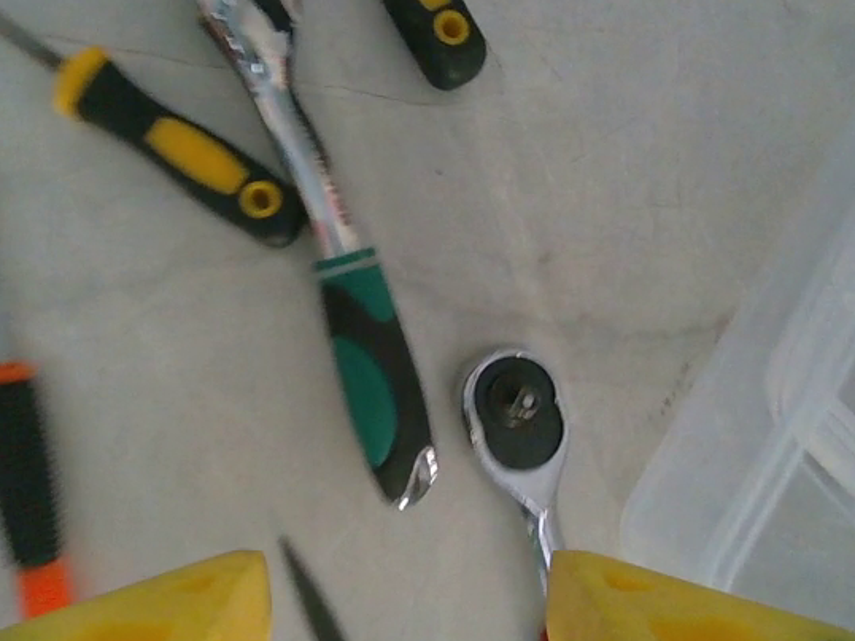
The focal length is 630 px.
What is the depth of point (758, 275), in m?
0.192
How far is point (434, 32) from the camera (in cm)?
14.9
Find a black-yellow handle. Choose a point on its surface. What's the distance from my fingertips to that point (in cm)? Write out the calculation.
Where the fingertips would meet: at (409, 585), depth ≈ 9.3 cm
Black-yellow handle: at (213, 170), depth ≈ 14.1 cm
Forward = object depth - fingertip depth = 14.1 - 9.3 = 4.8 cm
Right of the fingertips ≈ -4.4 cm
Down from the fingertips ≈ -7.5 cm
Straight-line distance = sqrt(forward^2 + right^2 + down^2) = sqrt(4.8^2 + (-4.4)^2 + (-7.5)^2) = 9.9 cm
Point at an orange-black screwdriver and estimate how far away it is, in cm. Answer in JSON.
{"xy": [16, 450], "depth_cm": 13.8}
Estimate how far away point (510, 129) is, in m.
0.171
